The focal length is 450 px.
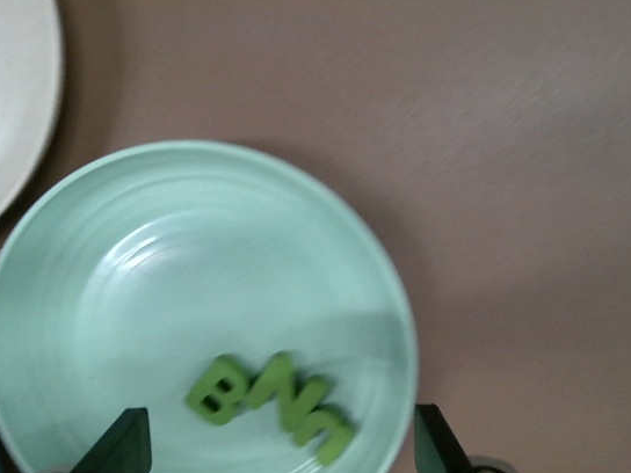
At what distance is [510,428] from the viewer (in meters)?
0.222

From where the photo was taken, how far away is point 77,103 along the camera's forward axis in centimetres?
21.6

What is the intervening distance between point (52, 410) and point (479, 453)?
21.6 centimetres

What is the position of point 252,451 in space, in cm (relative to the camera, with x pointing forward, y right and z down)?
(22.4, -3.2, 10.9)

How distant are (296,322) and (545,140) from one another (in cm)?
14.3

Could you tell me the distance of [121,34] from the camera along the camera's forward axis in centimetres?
21.2

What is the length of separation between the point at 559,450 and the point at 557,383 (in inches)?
1.41

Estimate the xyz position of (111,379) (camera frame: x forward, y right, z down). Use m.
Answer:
(0.225, -0.104, 0.073)

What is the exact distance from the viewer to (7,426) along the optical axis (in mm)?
206

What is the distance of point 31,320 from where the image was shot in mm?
212

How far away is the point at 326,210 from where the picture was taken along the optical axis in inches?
7.59

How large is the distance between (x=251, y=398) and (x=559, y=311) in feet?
0.507

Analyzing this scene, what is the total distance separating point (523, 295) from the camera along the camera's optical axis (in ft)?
0.702

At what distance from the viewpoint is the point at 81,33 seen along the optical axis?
0.698 feet

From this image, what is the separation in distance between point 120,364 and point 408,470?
0.516 ft

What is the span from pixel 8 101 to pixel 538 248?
0.259 metres

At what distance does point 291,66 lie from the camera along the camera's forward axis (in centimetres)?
20.9

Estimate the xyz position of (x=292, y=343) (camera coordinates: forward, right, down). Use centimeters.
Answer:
(21.7, -1.1, 5.2)
